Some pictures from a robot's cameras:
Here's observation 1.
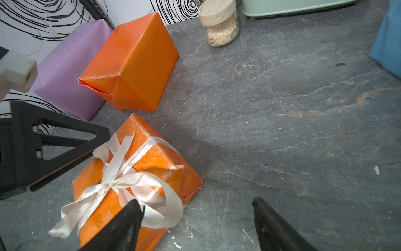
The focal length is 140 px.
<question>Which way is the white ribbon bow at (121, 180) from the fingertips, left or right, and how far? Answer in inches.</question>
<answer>Approximately 3.4 in left.</answer>
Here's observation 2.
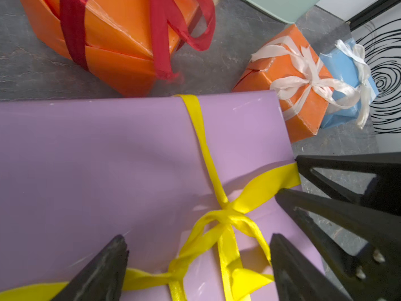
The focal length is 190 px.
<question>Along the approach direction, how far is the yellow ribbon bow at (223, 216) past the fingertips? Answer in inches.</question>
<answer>0.9 in.</answer>
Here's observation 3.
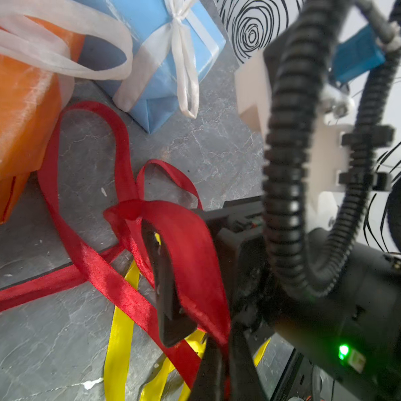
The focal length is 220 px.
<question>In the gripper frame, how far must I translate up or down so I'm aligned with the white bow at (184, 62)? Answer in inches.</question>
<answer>Target offset 4.0 in up.</answer>
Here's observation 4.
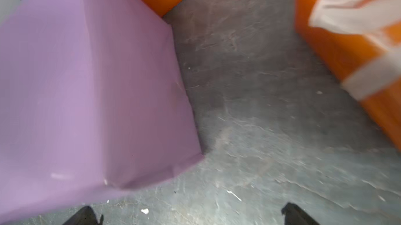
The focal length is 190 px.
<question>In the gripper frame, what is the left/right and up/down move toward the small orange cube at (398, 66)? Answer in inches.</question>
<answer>That's 4.1 in right and 2.4 in up.</answer>
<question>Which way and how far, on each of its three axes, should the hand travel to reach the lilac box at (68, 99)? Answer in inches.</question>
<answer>Go 3.1 in left, 1.4 in up and 2.0 in forward.</answer>
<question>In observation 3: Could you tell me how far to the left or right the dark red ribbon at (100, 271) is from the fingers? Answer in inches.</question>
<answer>Close to 4.2 in left.</answer>
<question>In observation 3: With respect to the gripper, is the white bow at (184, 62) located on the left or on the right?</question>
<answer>left</answer>
